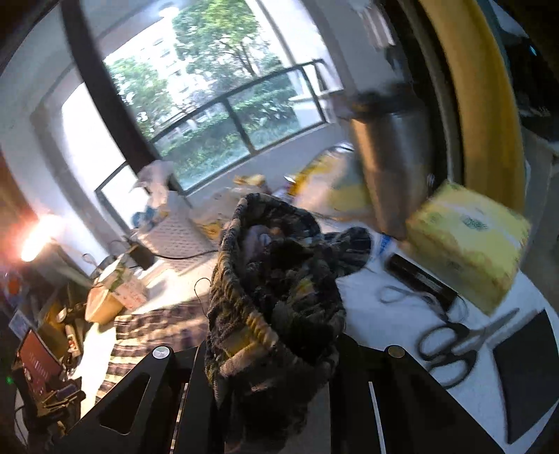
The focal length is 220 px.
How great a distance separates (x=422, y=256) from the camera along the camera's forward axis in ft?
0.598

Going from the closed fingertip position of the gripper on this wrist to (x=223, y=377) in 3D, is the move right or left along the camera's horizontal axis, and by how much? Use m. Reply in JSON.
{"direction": "left", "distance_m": 0.019}

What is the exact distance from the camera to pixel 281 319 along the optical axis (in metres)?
0.072

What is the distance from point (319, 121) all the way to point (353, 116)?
2.064 m

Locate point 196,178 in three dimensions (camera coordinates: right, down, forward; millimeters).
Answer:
(-786, -586, 1919)

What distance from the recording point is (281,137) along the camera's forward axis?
1953 mm

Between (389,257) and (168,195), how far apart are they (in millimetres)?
388

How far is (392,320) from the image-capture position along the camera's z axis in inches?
6.81

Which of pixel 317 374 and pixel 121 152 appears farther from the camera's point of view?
pixel 121 152

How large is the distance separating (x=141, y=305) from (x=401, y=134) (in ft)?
1.776

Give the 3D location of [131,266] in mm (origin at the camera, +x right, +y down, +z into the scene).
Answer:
(-357, 66, 434)

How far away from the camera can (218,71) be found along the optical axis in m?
1.507

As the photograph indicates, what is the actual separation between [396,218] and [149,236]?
1.311 ft

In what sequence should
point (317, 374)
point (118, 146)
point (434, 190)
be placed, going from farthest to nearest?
point (118, 146) → point (434, 190) → point (317, 374)

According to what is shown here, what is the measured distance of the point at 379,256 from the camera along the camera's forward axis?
8.83 inches

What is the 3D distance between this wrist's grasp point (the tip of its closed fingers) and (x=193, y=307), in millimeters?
198

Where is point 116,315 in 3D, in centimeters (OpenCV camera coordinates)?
(-40.4, 19.0, 40.0)

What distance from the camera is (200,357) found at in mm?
72

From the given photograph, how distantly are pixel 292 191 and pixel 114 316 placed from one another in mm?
515

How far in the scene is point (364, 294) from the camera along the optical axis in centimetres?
20.9

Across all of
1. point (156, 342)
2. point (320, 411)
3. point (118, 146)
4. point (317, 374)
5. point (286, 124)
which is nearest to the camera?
point (317, 374)

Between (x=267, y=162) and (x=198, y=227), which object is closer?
(x=198, y=227)

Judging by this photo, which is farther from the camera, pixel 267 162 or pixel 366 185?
pixel 267 162

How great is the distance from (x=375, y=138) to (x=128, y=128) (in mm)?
490

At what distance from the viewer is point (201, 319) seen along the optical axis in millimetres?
252

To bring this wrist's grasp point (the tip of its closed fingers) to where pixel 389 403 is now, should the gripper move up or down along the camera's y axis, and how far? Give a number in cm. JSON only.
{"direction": "down", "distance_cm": 1.9}

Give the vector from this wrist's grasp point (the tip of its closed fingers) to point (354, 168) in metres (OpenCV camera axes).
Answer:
(0.078, -0.110, 0.075)
